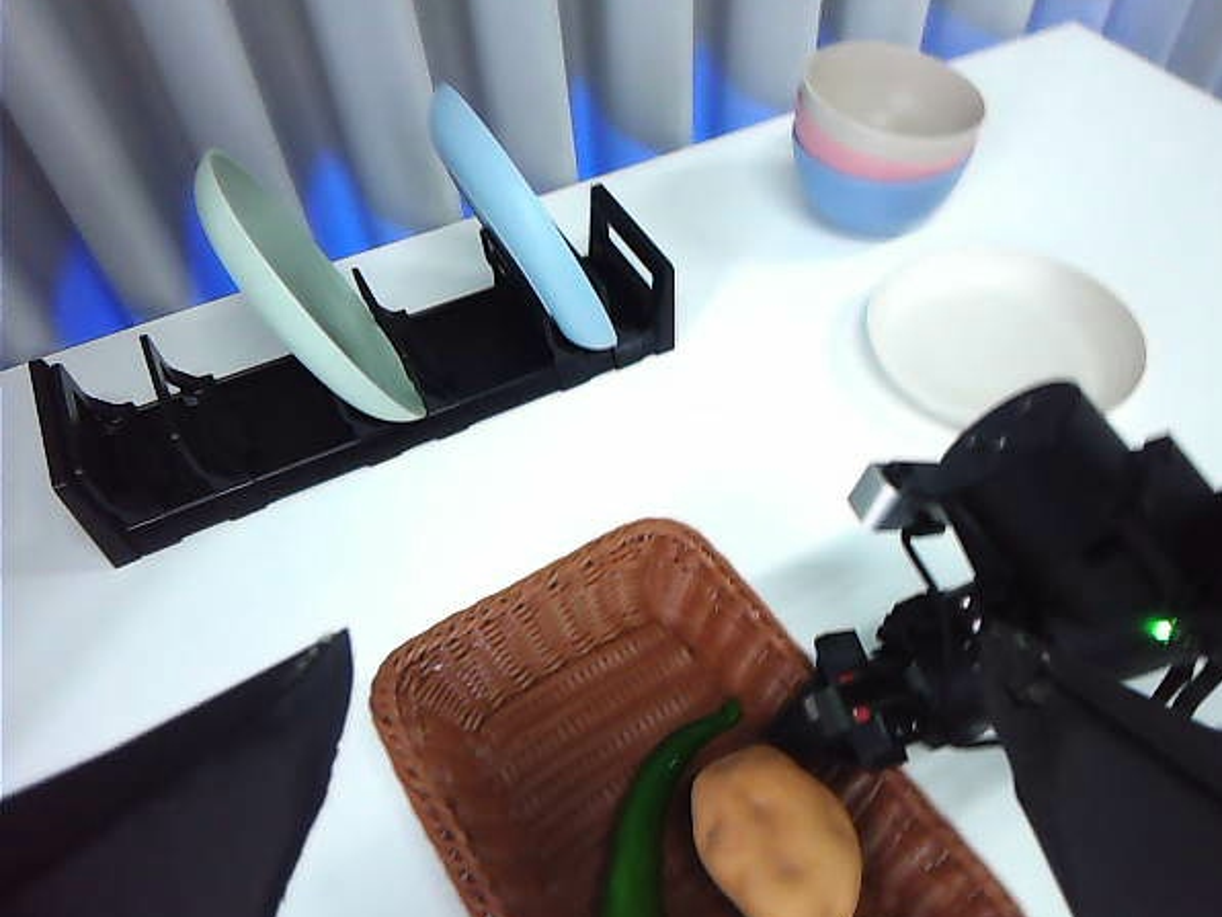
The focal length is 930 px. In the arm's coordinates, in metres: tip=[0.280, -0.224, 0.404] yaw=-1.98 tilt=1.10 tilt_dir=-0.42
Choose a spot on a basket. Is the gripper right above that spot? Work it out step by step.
Basket: pixel (521, 710)
Spot straight below the gripper: below the image
Error right in the image ≈ -0.084 m
Error up in the image ≈ 0.194 m
Image right, in the arm's axes = (cos(yaw), sin(yaw)) = (cos(-1.98), sin(-1.98)) = (-0.398, -0.917)
Image up, in the arm's axes = (-sin(yaw), cos(yaw)) = (0.917, -0.398)
Move = error right * image right + error up * image up = -0.084 * (-0.398, -0.917) + 0.194 * (0.917, -0.398) = (0.211, 0.000) m
Goal = tip + move = (0.280, -0.224) + (0.211, 0.000) = (0.491, -0.224) m
Distance to move = sqrt(0.211^2 + 0.000^2) = 0.211 m
Lined up (within 0.02 m)? 0.211 >= 0.02, so no
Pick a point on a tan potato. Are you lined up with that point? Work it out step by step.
Tan potato: pixel (776, 840)
Spot straight below the gripper: below the image
Error right in the image ≈ 0.044 m
Error up in the image ≈ 0.092 m
Image right, in the arm's axes = (cos(yaw), sin(yaw)) = (cos(-1.98), sin(-1.98)) = (-0.398, -0.917)
Image up, in the arm's axes = (-sin(yaw), cos(yaw)) = (0.917, -0.398)
Move = error right * image right + error up * image up = 0.044 * (-0.398, -0.917) + 0.092 * (0.917, -0.398) = (0.067, -0.077) m
Goal = tip + move = (0.280, -0.224) + (0.067, -0.077) = (0.347, -0.301) m
Distance to move = sqrt(0.067^2 + (-0.077)^2) = 0.102 m
Lined up (within 0.02 m)? 0.102 >= 0.02, so no
